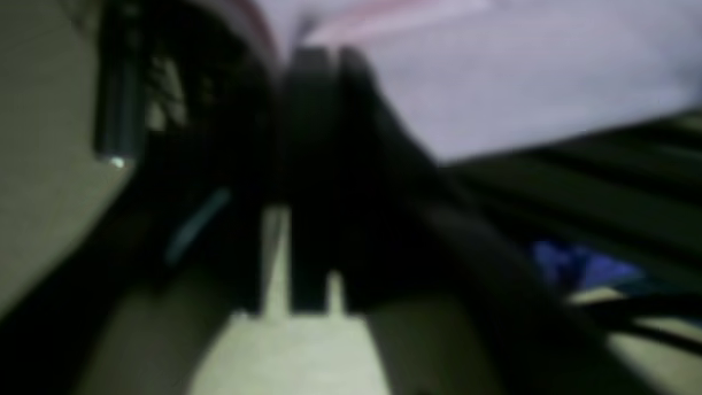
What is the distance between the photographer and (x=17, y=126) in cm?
79.4

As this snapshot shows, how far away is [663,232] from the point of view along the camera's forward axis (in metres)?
0.302

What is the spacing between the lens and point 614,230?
1.057 feet

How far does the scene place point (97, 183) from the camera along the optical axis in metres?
0.868

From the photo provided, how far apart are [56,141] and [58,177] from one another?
1.99 inches

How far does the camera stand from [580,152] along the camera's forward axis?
1.068 feet

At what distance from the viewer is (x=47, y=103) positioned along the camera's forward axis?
803 millimetres

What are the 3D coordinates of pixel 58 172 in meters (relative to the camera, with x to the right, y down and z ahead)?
(-0.407, -0.034, 0.836)

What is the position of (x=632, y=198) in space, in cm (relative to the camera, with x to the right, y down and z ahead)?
(13.4, -0.1, 31.1)

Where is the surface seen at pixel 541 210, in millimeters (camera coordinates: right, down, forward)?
(103, 6, 353)

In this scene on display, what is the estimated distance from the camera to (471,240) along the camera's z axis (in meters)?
0.072

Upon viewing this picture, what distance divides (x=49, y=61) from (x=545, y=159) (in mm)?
692

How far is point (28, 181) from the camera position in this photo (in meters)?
0.820

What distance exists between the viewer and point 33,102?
2.608 feet
